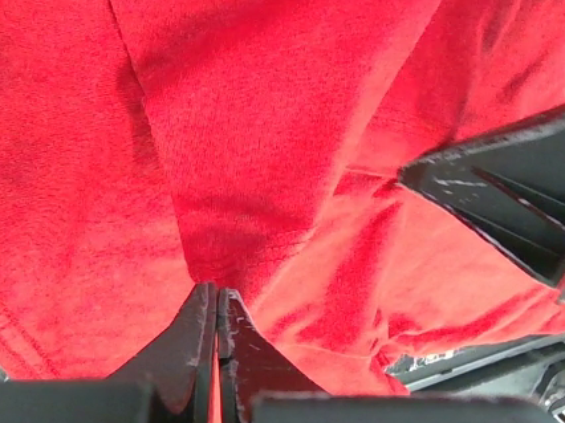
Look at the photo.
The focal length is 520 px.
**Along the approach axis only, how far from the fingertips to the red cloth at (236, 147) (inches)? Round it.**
about 2 in

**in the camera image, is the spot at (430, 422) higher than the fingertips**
no

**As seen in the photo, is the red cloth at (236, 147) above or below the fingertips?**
above

